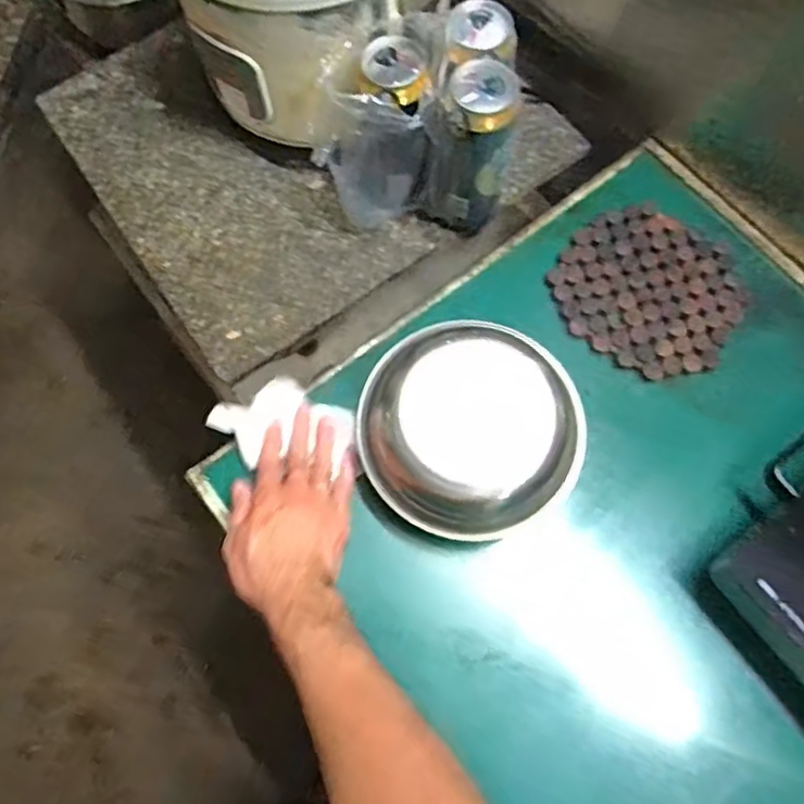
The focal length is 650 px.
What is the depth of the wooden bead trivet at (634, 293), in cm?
62.5
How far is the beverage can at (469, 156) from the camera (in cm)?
60.3
